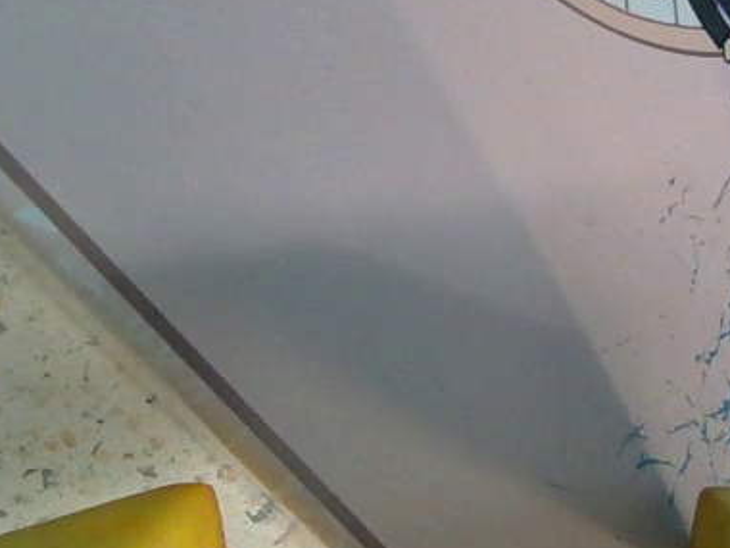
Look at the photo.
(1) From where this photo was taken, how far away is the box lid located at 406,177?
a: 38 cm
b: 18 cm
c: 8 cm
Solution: c
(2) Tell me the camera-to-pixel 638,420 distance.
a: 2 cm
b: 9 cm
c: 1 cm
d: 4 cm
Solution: b
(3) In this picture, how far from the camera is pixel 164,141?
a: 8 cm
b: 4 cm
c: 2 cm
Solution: a
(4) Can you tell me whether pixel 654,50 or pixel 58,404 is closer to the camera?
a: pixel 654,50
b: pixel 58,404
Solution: a
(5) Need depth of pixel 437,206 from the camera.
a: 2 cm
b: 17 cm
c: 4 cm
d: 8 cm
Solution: d
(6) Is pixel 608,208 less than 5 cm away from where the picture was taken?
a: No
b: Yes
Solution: a
